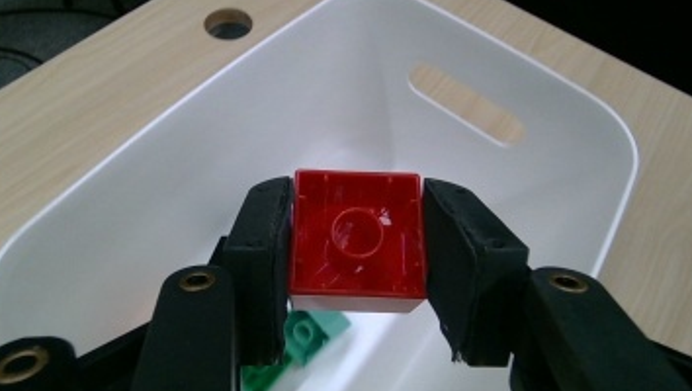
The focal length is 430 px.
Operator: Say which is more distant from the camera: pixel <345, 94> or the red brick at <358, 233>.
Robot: Pixel <345, 94>, by depth.
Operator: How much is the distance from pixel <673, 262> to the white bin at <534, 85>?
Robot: 23.3 cm or so.
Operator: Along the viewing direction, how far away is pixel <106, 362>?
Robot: 6.1 cm or so.
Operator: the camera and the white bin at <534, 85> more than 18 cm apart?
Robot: Yes.
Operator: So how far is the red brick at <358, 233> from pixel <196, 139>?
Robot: That's roughly 14.4 cm.
